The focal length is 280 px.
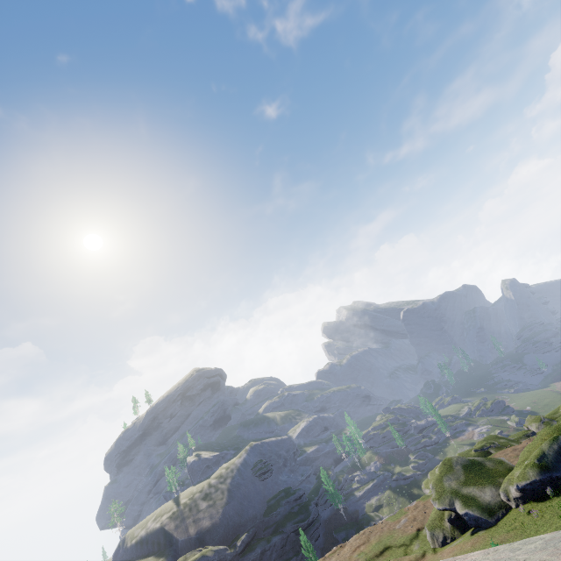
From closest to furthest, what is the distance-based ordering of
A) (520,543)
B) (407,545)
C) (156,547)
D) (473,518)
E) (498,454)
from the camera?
(520,543)
(473,518)
(407,545)
(498,454)
(156,547)

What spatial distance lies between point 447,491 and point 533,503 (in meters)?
7.54

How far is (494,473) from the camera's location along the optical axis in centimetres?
3033

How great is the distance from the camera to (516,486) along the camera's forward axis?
86.8ft

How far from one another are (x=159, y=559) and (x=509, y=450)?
87302mm

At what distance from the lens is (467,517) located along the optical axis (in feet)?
92.0

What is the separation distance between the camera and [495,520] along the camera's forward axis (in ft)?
87.5

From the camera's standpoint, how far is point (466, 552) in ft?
84.5

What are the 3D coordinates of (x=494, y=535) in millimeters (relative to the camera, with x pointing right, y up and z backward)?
(19388, -23036, -25375)

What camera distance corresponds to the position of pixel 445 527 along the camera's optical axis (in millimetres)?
30578

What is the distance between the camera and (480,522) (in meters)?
27.2

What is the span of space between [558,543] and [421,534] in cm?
5106

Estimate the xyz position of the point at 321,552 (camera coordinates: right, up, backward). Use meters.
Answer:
(11.53, -76.96, -79.31)

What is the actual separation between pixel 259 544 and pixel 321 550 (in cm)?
1946

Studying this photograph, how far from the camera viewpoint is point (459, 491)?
98.8 feet

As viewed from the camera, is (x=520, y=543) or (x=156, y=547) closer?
(x=520, y=543)

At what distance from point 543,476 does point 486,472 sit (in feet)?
20.5

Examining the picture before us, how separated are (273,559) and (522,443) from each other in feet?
220

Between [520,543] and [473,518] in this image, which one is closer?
[520,543]

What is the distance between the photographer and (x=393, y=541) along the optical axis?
127 ft

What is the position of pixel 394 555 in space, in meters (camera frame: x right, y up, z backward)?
(14.81, -35.57, -36.31)

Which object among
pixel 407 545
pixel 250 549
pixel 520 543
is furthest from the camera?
pixel 250 549
